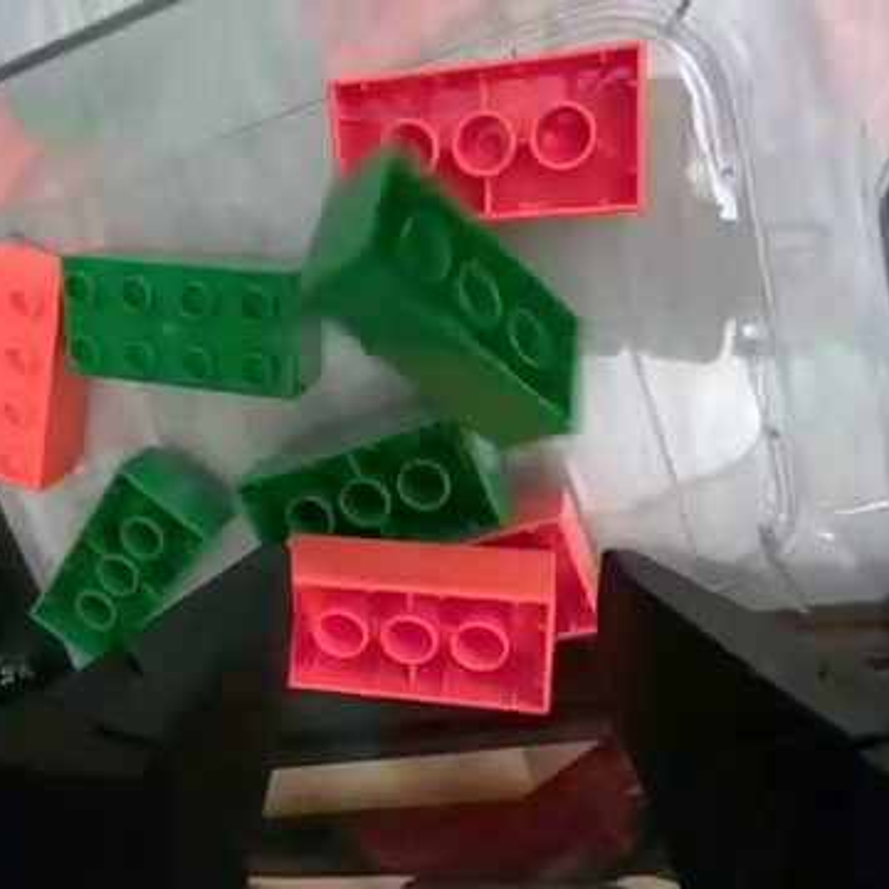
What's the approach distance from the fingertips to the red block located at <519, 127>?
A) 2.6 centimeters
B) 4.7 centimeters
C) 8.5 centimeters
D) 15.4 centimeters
C)
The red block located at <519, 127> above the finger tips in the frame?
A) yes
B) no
A)
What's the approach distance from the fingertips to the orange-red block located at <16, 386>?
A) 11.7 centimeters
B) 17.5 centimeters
A)
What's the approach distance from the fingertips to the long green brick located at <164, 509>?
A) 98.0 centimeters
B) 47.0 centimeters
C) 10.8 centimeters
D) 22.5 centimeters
C)
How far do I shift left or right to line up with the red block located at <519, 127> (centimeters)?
Right: 1.8 centimeters
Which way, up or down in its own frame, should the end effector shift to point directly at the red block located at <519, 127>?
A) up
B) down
A)
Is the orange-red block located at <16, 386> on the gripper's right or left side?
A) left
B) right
A)
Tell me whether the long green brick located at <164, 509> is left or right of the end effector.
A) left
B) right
A)
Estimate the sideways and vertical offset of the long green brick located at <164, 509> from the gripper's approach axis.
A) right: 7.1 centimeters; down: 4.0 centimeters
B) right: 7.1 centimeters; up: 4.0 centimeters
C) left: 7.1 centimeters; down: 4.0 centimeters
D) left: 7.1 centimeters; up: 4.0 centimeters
C)
